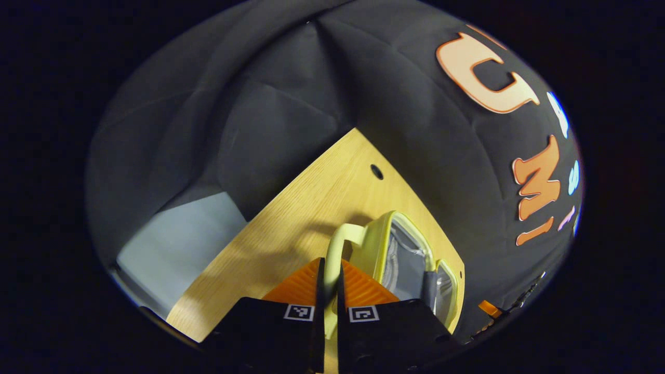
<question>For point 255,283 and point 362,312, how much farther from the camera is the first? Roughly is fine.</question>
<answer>~3 inches</answer>
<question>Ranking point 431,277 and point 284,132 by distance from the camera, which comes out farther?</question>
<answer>point 284,132</answer>
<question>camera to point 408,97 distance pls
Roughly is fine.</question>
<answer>~16 inches</answer>
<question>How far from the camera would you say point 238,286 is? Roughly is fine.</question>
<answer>~5 inches</answer>
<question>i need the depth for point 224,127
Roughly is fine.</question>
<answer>~19 inches</answer>
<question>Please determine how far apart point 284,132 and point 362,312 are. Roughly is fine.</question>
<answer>~25 inches</answer>
